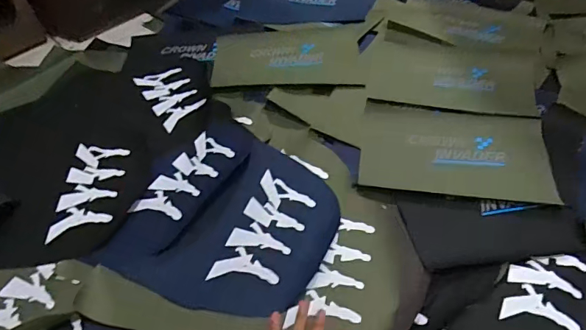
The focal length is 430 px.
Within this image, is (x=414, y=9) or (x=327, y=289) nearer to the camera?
(x=327, y=289)

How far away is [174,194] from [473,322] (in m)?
0.480

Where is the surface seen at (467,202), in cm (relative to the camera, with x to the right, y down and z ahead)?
(27.6, 6.0, 68.5)

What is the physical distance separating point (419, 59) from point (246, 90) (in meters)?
0.369

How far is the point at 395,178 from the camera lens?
2.350 feet

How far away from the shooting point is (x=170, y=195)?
0.709m

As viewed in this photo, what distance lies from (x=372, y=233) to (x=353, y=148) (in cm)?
17.8

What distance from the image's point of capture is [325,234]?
2.149ft

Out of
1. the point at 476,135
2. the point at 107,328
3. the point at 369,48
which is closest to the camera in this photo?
the point at 107,328

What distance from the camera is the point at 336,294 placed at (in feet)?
1.975

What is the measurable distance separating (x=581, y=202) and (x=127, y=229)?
719 mm

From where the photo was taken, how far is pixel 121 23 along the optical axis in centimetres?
104.6

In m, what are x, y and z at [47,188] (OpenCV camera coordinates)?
(-0.412, 0.039, 0.727)

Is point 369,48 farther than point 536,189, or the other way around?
point 369,48

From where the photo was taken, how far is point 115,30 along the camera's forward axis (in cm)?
103.4

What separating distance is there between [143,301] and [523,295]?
0.513 m

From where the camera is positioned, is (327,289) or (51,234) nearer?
(327,289)

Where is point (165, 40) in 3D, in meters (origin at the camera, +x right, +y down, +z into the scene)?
(-0.294, -0.286, 0.997)

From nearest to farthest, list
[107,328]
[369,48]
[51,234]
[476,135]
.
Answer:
[107,328] < [51,234] < [476,135] < [369,48]

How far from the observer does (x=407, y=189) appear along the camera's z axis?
2.314ft

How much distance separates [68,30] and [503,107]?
958mm

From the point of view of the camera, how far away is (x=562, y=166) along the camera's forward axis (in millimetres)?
731

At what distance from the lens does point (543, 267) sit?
60.8 centimetres
